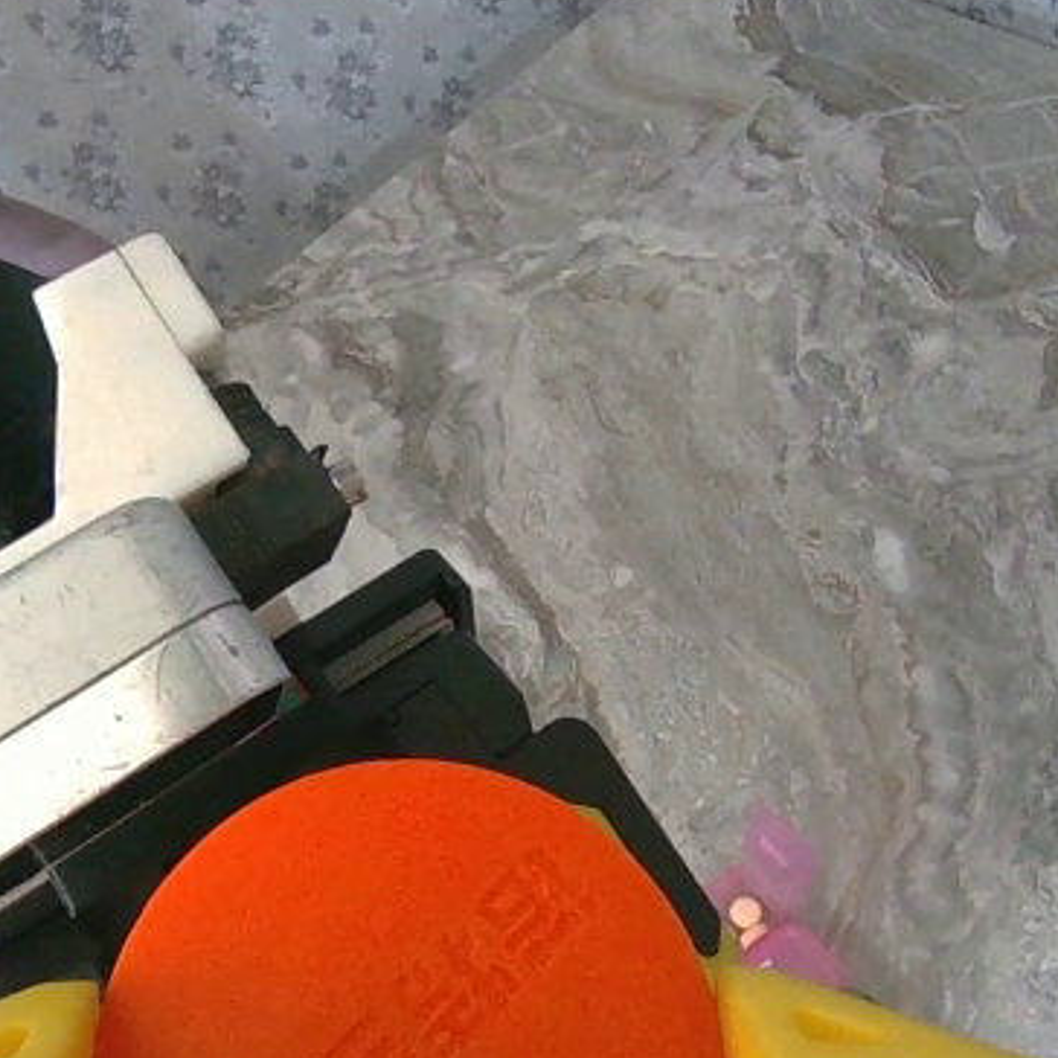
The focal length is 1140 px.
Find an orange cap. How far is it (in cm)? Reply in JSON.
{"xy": [408, 1030], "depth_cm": 8.2}
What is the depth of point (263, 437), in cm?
12.4
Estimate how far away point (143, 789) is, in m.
0.115
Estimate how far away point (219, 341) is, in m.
0.125
